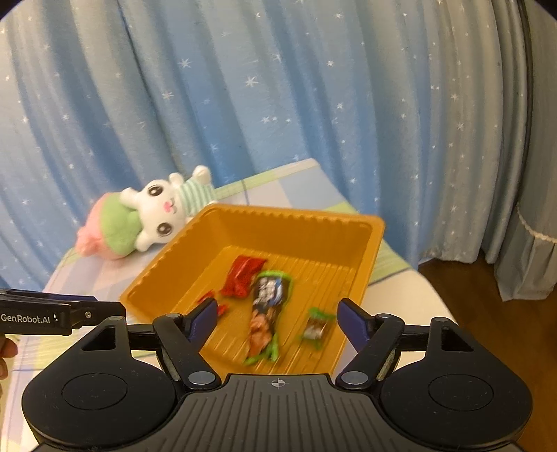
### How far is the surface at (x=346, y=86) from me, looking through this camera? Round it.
61 centimeters

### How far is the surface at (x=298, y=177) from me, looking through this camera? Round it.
54 centimeters

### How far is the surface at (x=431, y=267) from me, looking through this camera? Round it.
114 centimeters

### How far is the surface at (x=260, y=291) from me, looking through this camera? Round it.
30 centimeters

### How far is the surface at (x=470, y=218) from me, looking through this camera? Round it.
92 centimeters

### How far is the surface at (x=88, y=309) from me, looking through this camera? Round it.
15 centimeters

